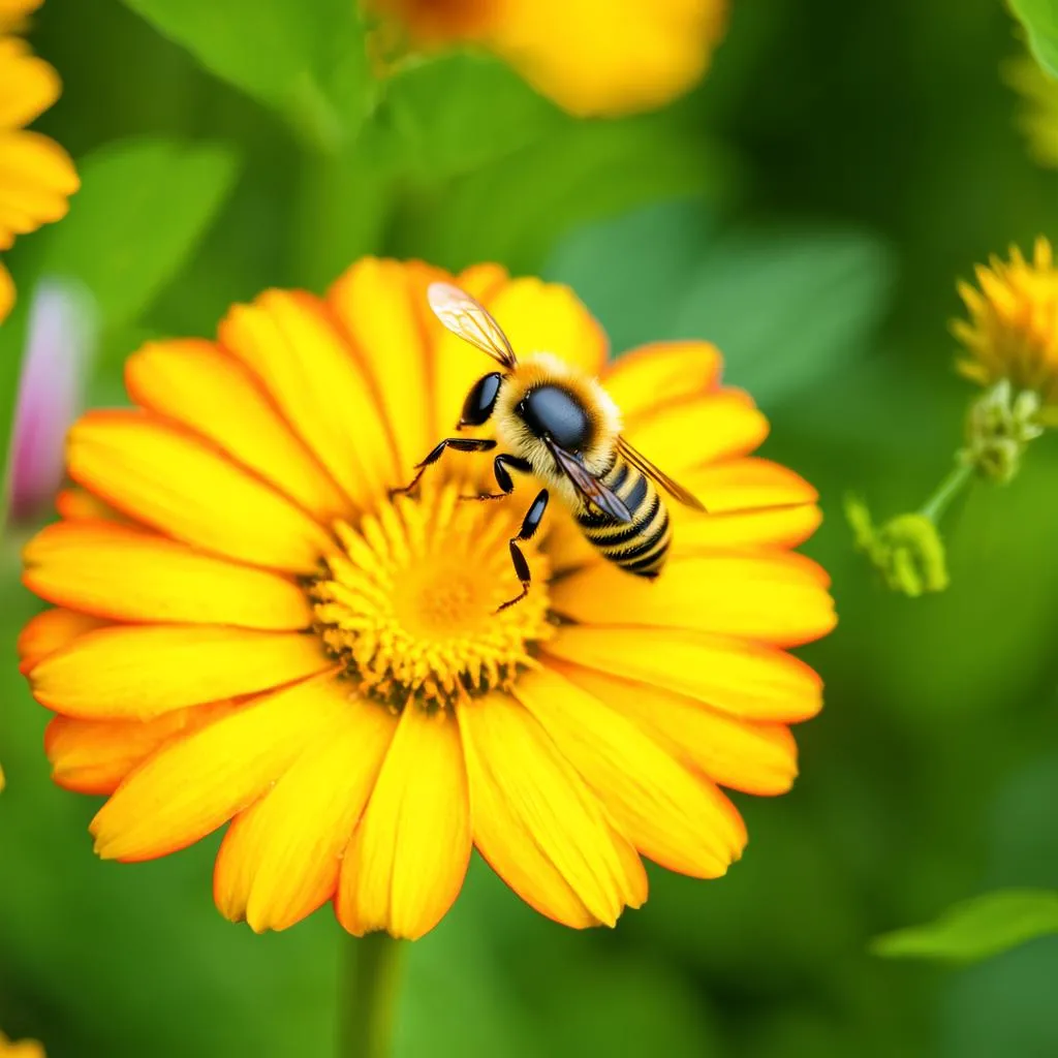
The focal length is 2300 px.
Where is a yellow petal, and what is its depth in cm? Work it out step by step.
Position in the image: (169, 668)
Edge pixels: (32, 681), (321, 652)
Apparent size = sqrt((321 - 32)**2 + (681 - 652)**2) = 290 px
Real size ~ 1.6 cm
Distance from the camera = focal length * real size / apparent size = 2300 * 1.6 / 290 = 12.7 cm
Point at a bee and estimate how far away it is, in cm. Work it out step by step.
Position in the image: (559, 447)
Edge pixels: (429, 289), (660, 571)
Apparent size = sqrt((660 - 429)**2 + (571 - 289)**2) = 365 px
Real size ~ 2.3 cm
Distance from the camera = focal length * real size / apparent size = 2300 * 2.3 / 365 = 14.5 cm
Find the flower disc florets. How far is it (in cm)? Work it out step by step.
Position in the image: (430, 600)
Edge pixels: (313, 609), (546, 593)
Apparent size = sqrt((546 - 313)**2 + (609 - 593)**2) = 234 px
Real size ~ 1.4 cm
Distance from the camera = focal length * real size / apparent size = 2300 * 1.4 / 234 = 13.8 cm
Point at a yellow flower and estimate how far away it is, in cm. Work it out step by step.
Position in the image: (401, 621)
Edge pixels: (27, 570), (813, 678)
Apparent size = sqrt((813 - 27)**2 + (678 - 570)**2) = 793 px
Real size ~ 4.6 cm
Distance from the camera = focal length * real size / apparent size = 2300 * 4.6 / 793 = 13.3 cm
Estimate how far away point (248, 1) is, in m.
0.145
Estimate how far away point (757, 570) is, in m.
0.136
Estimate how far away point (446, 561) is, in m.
0.146
